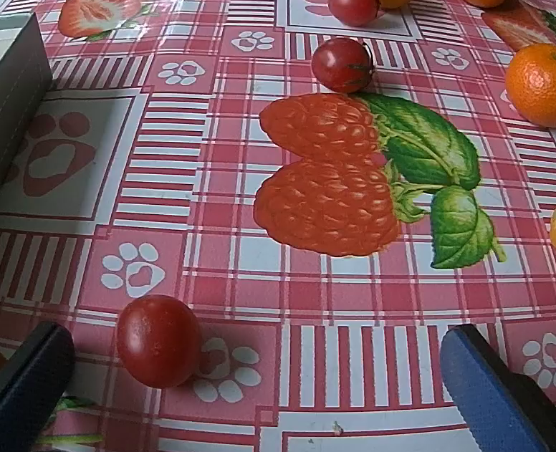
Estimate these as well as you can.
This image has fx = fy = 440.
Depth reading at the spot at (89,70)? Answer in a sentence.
The spot at (89,70) appears at a camera distance of 18.3 cm.
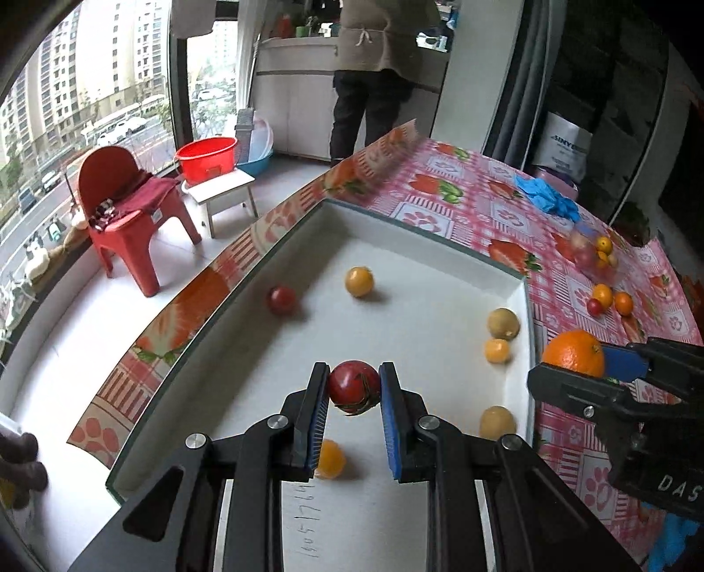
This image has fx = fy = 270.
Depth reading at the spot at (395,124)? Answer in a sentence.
The spot at (395,124) appears at a camera distance of 117.6 cm.
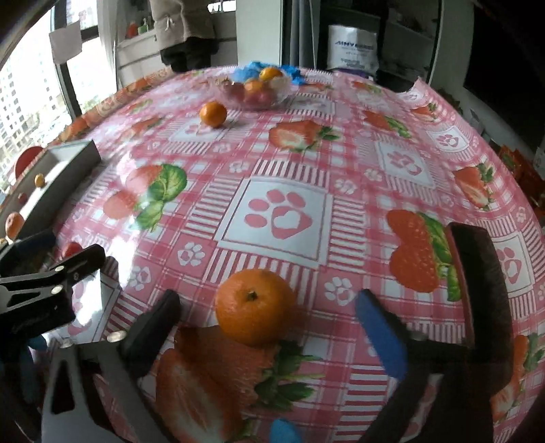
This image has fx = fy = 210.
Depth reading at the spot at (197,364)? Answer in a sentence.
The spot at (197,364) appears at a camera distance of 9.2 cm.
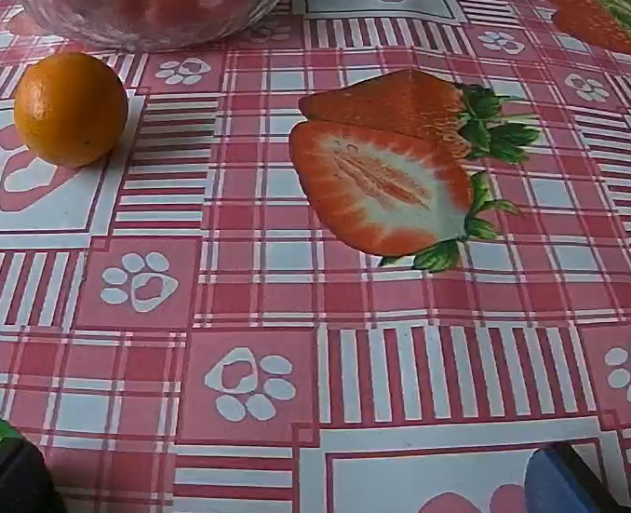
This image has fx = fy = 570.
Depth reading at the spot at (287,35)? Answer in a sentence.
The spot at (287,35) appears at a camera distance of 21.7 cm.
